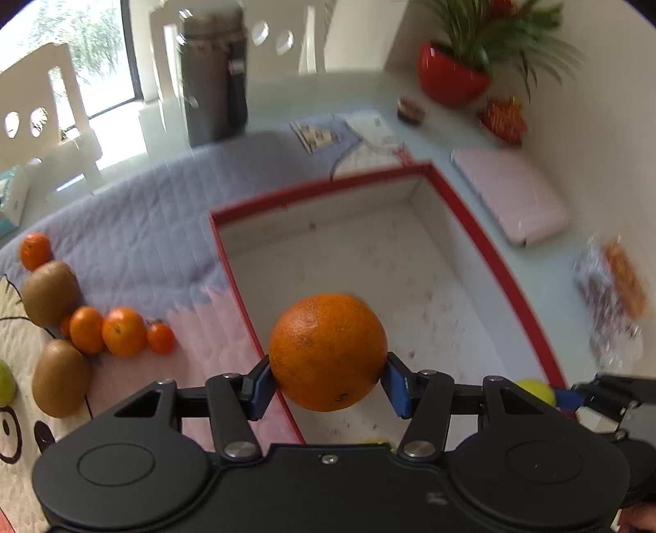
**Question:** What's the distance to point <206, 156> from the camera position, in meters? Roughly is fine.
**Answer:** ~0.30 m

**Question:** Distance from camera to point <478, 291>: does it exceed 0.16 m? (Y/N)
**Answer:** Y

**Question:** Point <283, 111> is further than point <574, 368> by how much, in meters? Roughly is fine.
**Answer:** ~0.08 m

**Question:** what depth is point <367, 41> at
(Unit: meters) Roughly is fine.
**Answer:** ~0.53 m

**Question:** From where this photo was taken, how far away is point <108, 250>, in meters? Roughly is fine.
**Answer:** ~0.24 m

